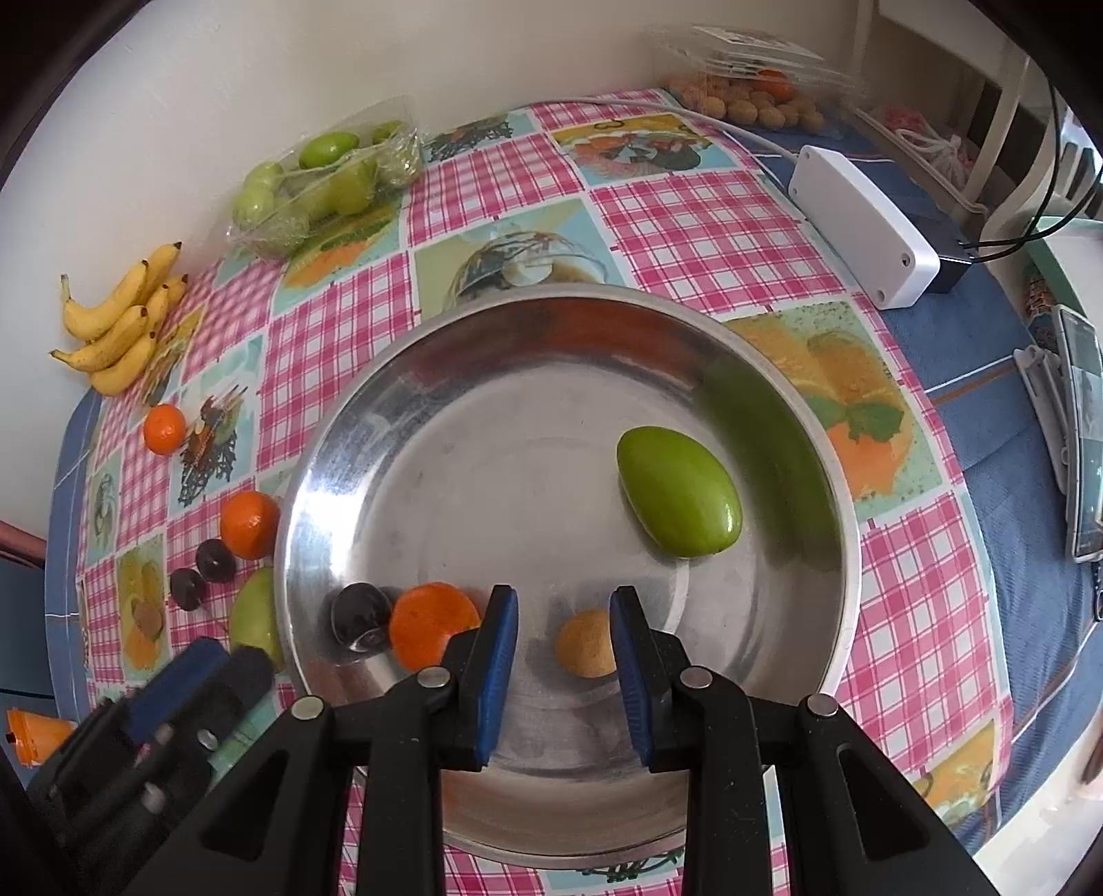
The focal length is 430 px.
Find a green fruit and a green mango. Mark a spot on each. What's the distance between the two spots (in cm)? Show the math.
Green fruit: at (683, 499), depth ≈ 13.8 cm
Green mango: at (254, 626), depth ≈ 15.0 cm
Difference across the image ≈ 19.1 cm
Depth difference = 15.0 − 13.8 = 1.2 cm
Total distance = √(difference across the image² + depth difference²) = √(19.1² + 1.2²) = 19.1 cm
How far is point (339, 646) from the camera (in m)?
0.16
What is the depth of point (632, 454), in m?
0.15
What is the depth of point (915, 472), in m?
0.15
